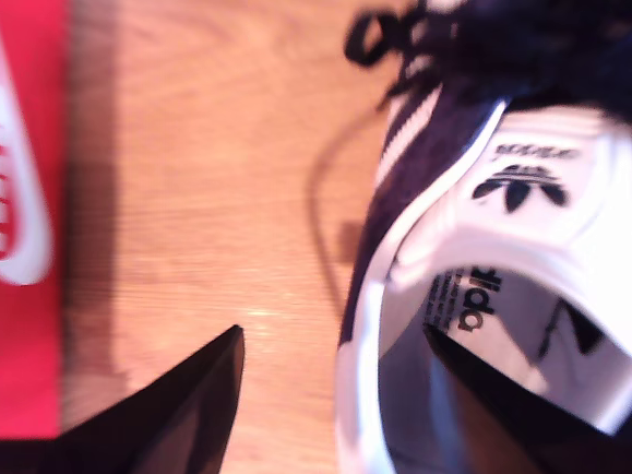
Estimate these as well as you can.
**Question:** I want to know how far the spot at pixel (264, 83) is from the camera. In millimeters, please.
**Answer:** 221 millimeters

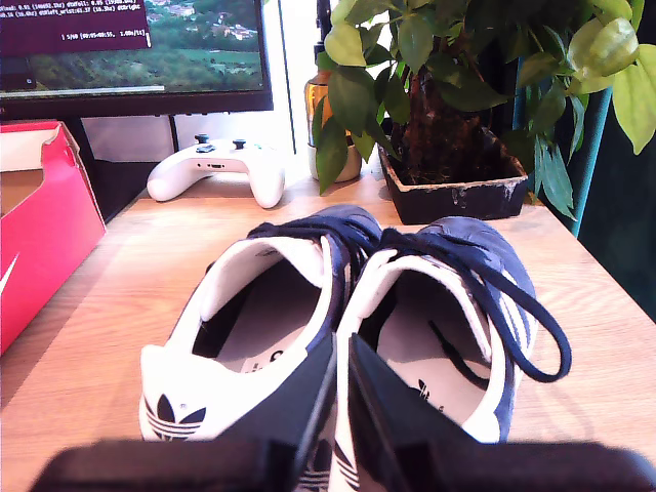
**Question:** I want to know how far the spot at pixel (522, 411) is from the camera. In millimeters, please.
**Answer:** 264 millimeters

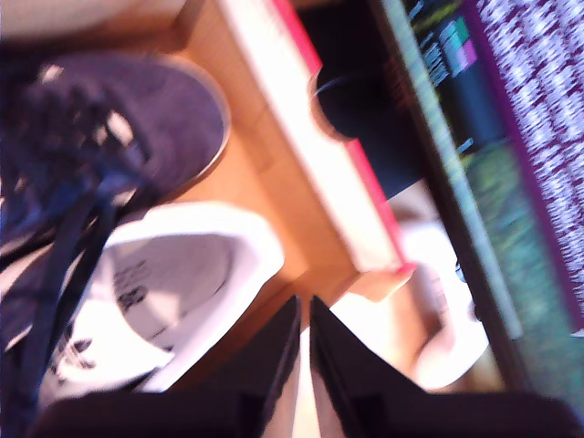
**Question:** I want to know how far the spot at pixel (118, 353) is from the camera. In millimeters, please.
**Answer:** 177 millimeters

